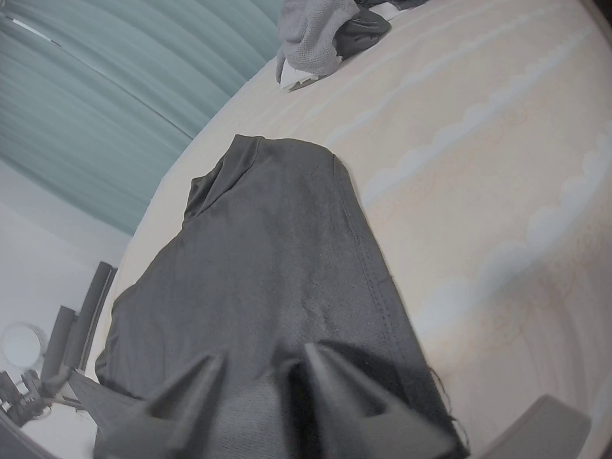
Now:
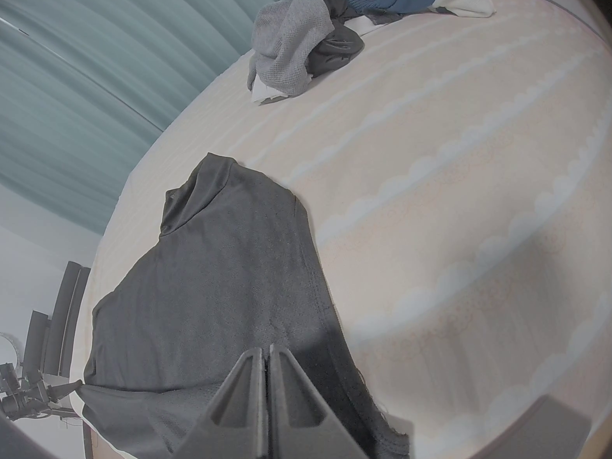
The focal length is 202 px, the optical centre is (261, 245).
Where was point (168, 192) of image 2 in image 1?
[194, 180]
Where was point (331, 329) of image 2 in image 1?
[388, 310]
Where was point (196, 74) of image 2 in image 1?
[226, 80]
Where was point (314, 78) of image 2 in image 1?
[344, 59]
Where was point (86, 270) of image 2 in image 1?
[115, 269]
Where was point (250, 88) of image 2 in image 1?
[279, 80]
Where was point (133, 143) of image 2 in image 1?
[165, 150]
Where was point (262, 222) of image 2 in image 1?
[294, 188]
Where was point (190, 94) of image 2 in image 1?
[221, 101]
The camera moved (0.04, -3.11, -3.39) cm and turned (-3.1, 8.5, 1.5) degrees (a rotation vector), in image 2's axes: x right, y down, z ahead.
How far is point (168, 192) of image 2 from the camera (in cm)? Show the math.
Same point in image 1: (194, 180)
Lens distortion: too large to triangulate
Estimated depth ≈ 33.3 cm
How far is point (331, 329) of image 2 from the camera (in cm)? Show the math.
Same point in image 1: (388, 310)
Lens distortion: too large to triangulate
Estimated depth ≈ 11.8 cm
